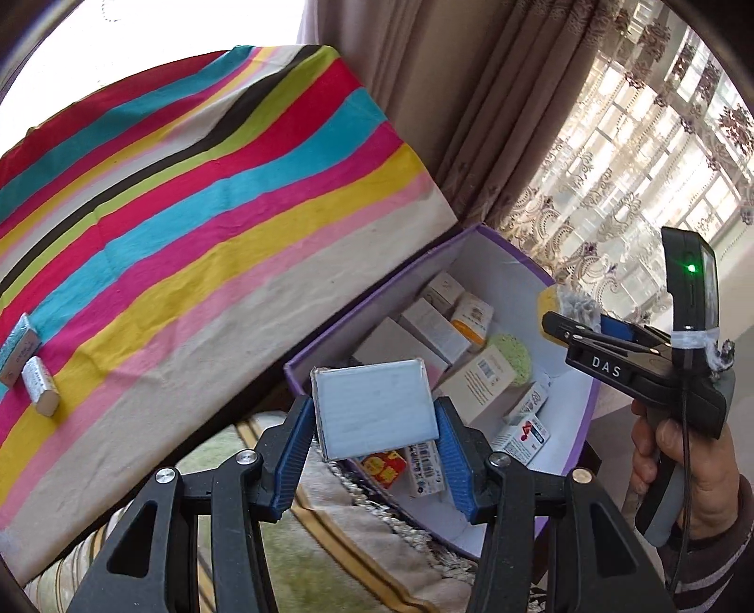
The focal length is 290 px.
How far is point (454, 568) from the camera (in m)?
0.124
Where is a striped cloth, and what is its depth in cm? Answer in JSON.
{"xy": [202, 209], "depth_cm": 25.6}
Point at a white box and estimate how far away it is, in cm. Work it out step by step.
Location: (420, 318)
Opposite edges: (408, 308), (461, 357)
Apparent size = √((461 - 408)² + (357 - 308)²) = 72 px
Real size ≈ 8.3 cm
Distance = focal length · real size / apparent size = 290 · 8.3 / 72 = 33.4 cm
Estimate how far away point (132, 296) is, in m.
0.187
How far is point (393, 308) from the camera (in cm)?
33.1
